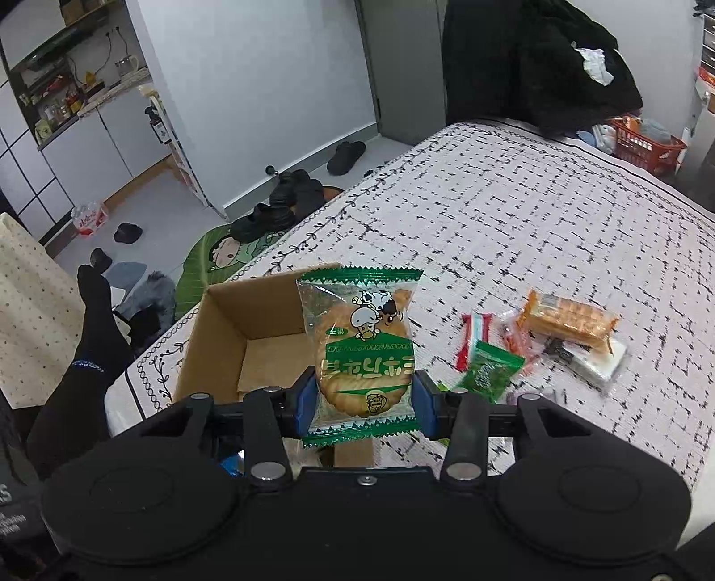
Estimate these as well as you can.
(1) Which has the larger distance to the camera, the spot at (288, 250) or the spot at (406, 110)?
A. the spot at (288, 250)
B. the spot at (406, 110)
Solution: B.
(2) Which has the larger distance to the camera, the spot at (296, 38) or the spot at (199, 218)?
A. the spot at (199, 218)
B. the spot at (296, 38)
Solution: A.
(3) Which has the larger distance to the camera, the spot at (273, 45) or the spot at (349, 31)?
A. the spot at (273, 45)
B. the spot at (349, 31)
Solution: B.
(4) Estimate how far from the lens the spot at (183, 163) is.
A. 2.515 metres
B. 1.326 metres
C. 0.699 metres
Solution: B.
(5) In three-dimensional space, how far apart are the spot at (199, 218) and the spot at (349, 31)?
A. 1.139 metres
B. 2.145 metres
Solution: A.
